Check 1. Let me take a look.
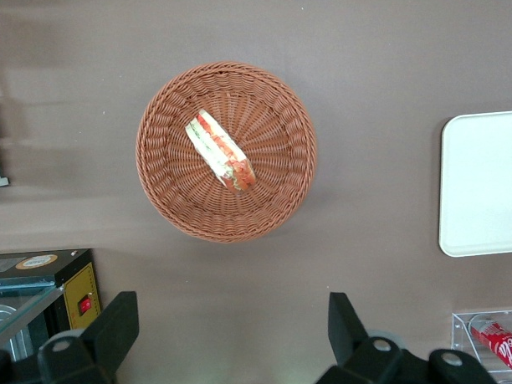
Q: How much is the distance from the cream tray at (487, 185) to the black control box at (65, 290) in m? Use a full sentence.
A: A straight line from the cream tray at (487, 185) to the black control box at (65, 290) would be 0.758 m long.
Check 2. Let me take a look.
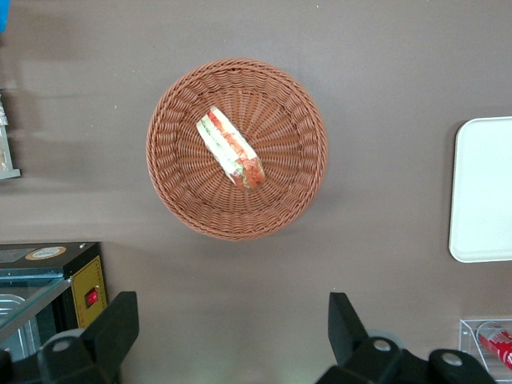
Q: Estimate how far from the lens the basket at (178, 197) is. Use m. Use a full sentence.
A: The camera depth at the basket at (178, 197) is 0.557 m.
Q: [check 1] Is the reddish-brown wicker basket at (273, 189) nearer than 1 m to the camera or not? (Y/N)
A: Y
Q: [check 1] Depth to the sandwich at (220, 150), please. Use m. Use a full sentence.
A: The sandwich at (220, 150) has a depth from the camera of 0.469 m.
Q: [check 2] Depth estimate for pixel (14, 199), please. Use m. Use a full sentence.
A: Pixel (14, 199) appears at a camera distance of 0.609 m.
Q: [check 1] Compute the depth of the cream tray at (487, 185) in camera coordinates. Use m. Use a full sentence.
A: The cream tray at (487, 185) has a depth from the camera of 0.592 m.
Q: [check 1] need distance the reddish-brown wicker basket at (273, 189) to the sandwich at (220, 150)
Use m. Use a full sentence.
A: The distance of the reddish-brown wicker basket at (273, 189) from the sandwich at (220, 150) is about 0.150 m.
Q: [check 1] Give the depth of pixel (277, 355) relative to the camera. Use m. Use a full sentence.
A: Looking through the camera, pixel (277, 355) is about 0.660 m away.
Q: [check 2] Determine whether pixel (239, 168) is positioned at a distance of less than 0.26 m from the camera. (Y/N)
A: N
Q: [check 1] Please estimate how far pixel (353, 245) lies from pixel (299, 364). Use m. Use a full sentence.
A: From pixel (353, 245) to pixel (299, 364) it is 0.277 m.
